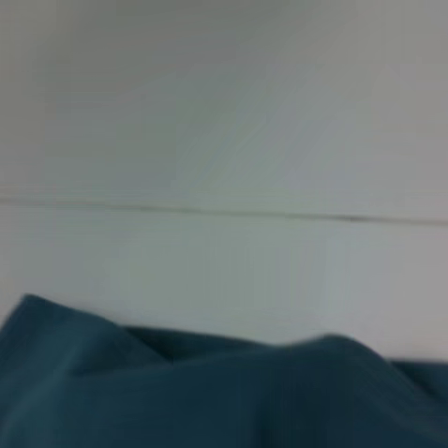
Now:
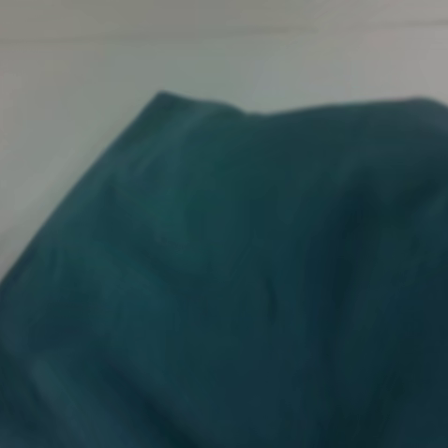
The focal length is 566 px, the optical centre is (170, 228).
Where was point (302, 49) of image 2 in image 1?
[191, 239]
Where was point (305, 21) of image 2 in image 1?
[192, 204]
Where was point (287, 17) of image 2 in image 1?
[172, 197]
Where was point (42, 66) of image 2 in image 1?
out of view
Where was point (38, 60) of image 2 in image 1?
out of view
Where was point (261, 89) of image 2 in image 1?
[150, 288]
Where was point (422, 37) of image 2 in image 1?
[319, 238]
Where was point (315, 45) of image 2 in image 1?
[205, 236]
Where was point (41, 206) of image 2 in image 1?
out of view
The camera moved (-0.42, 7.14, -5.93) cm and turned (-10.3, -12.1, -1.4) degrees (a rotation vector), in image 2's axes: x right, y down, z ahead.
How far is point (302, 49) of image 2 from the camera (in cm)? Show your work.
In image 1: (191, 239)
Lens distortion: small
Corrected for the turn = (191, 239) rotated by (10.3, 12.1, 1.4) degrees = (316, 137)
Disparity in y = 137 − 49 = 88 px
Pixels from centre = 137 − 228 = -91 px
Depth = (focal length × move down − pixels from centre × move ahead) / disparity = (566 × 7.14 − (-91) × (-5.93)) / 88 = (4041.24 − 539.63) / 88 = 3501.61 / 88 = 39.8 cm
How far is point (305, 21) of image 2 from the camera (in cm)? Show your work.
In image 1: (192, 204)
Lens distortion: small
Corrected for the turn = (192, 204) rotated by (10.3, 12.1, 1.4) degrees = (319, 99)
Disparity in y = 99 − 21 = 78 px
Pixels from centre = 99 − 228 = -129 px
Depth = (focal length × move down − pixels from centre × move ahead) / disparity = (566 × 7.14 − (-129) × (-5.93)) / 78 = (4041.24 − 764.97) / 78 = 3276.27 / 78 = 42.0 cm
